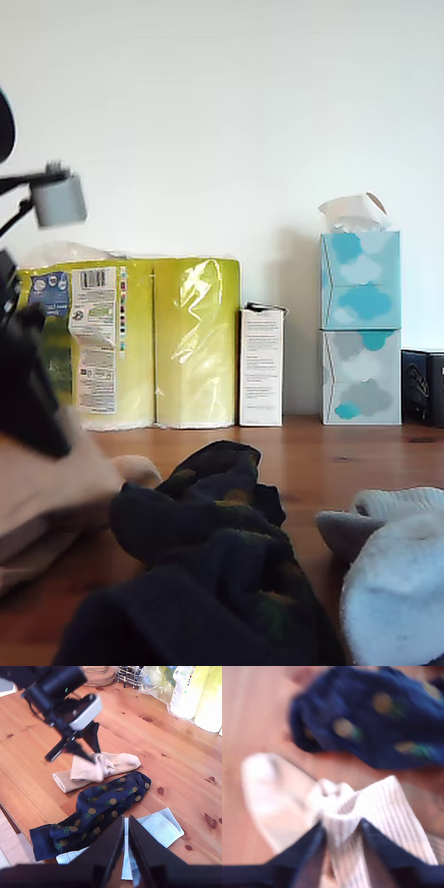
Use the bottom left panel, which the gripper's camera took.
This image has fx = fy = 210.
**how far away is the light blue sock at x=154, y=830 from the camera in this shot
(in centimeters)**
41.2

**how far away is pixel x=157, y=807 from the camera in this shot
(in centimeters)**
47.3

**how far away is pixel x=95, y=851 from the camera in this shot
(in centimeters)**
8.7

